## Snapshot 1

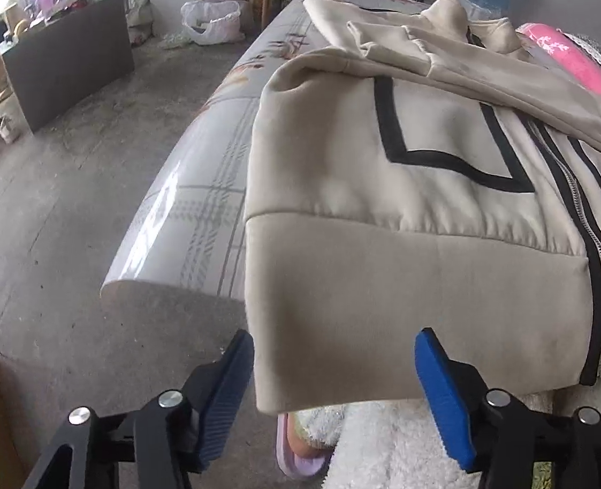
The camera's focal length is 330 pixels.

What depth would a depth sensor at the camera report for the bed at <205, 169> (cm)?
19.0
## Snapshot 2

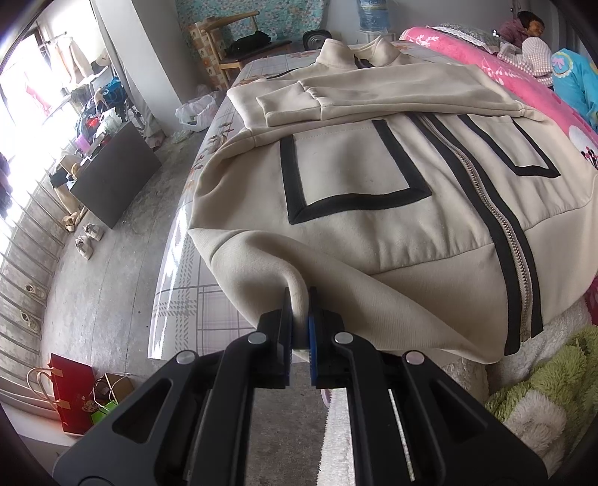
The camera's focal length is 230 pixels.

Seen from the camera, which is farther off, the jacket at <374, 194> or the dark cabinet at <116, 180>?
dark cabinet
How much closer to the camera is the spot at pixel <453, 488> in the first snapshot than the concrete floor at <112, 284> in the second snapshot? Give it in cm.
71.6
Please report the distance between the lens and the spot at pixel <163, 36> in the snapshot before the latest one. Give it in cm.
145.9
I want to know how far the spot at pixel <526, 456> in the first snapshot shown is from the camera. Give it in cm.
4.6
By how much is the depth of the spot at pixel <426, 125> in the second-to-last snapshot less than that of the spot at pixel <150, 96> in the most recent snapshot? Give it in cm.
97.8
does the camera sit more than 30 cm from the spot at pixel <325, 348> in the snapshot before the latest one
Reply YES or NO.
NO
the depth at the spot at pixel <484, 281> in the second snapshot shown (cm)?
11.8
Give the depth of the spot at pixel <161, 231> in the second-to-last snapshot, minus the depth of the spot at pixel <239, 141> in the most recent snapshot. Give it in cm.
-6.3
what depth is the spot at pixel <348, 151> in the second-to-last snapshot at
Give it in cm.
19.5
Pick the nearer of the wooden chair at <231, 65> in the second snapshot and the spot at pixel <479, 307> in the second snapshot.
spot at pixel <479, 307> in the second snapshot
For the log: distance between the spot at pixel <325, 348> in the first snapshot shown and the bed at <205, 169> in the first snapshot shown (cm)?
12.4
